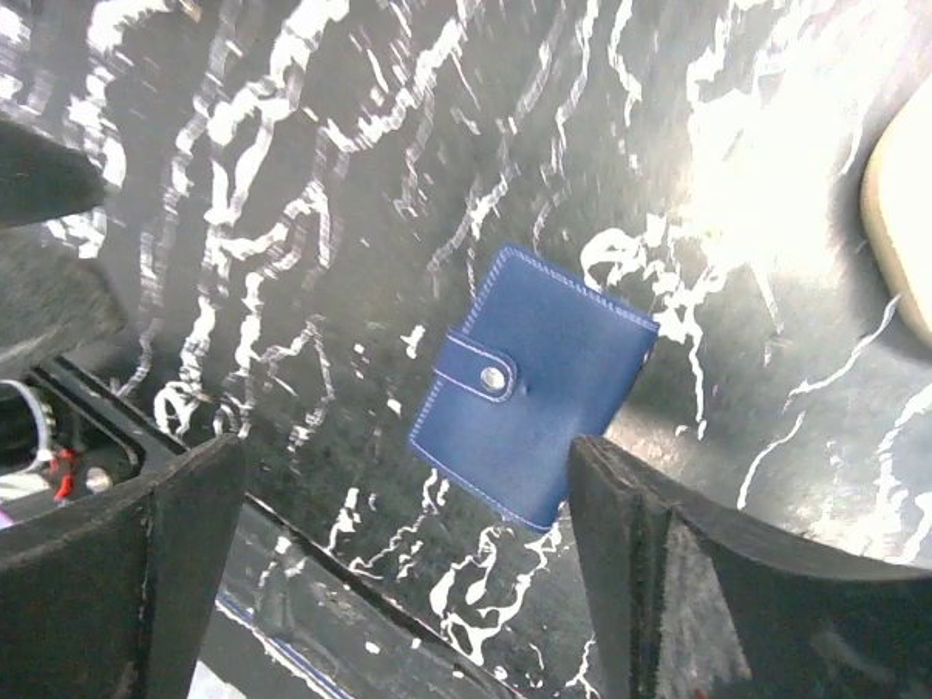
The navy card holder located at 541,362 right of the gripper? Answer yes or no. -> Yes.
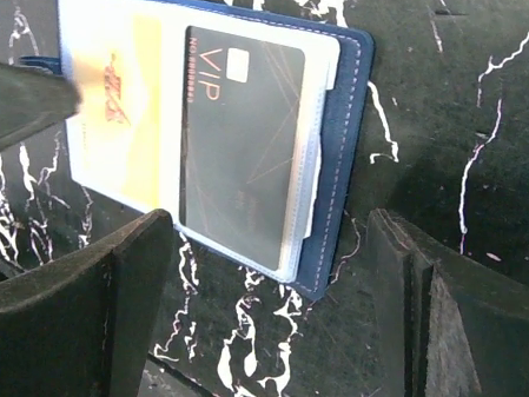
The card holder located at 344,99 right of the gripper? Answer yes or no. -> Yes.
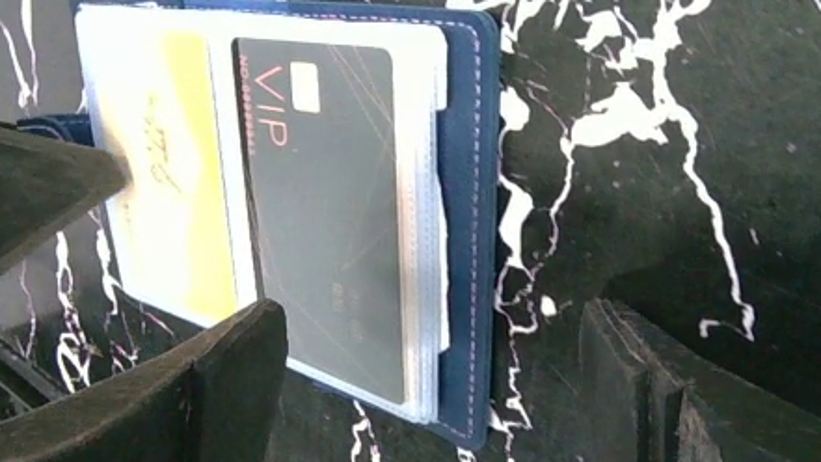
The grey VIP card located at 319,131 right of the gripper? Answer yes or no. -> No.
